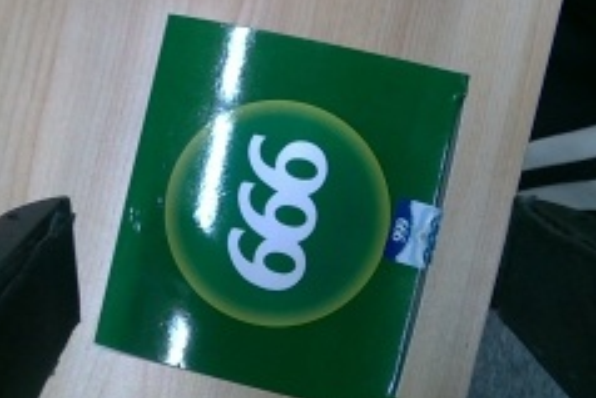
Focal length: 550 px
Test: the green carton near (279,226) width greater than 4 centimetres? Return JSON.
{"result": true}
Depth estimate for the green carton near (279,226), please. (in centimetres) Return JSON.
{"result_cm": 12.9}
